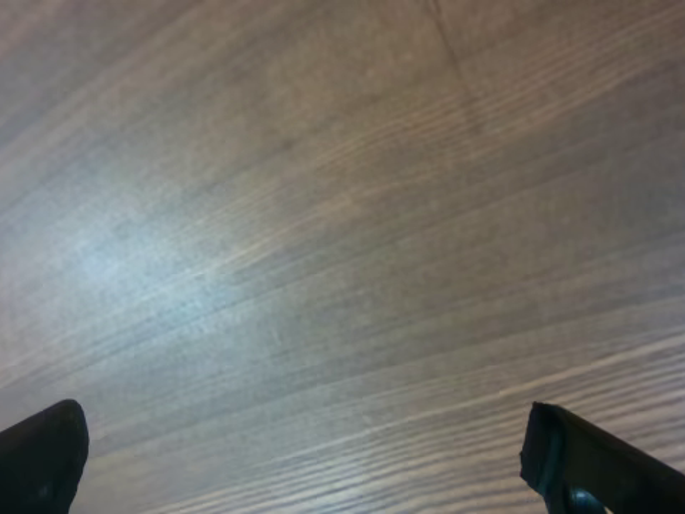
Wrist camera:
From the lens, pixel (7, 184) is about 12.4 inches away.
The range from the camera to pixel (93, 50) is 11.2 inches.
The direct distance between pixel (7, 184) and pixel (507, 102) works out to 13.1 inches.
